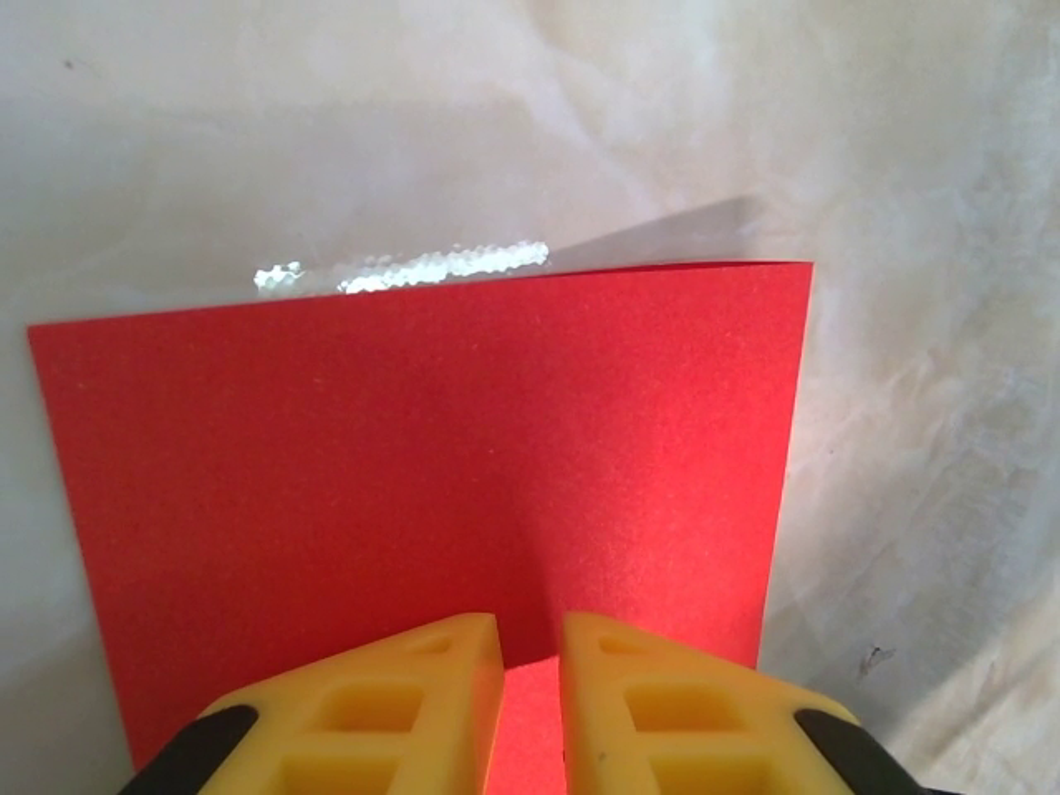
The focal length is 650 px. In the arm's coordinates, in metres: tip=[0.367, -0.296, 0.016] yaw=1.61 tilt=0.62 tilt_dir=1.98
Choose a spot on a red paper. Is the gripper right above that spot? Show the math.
Red paper: pixel (310, 479)
Spot straight below the gripper: (521, 638)
Gap right in the image ≈ -0.028 m
Gap up in the image ≈ 0.029 m
Image right, in the arm's axes = (cos(yaw), sin(yaw)) = (cos(1.61), sin(1.61)) = (-0.039, 0.999)
Image up, in the arm's axes = (-sin(yaw), cos(yaw)) = (-0.999, -0.039)
Move = gap right × image right + gap up × image up = -0.028 × (-0.039, 0.999) + 0.029 × (-0.999, -0.039) = (-0.028, -0.029) m
Goal = tip + move = (0.367, -0.296) + (-0.028, -0.029) = (0.339, -0.325) m
Distance to move = √((-0.028)² + (-0.029)²) = 0.040 m
Lined up (within 0.02 m)? 0.040 ≥ 0.02, so no
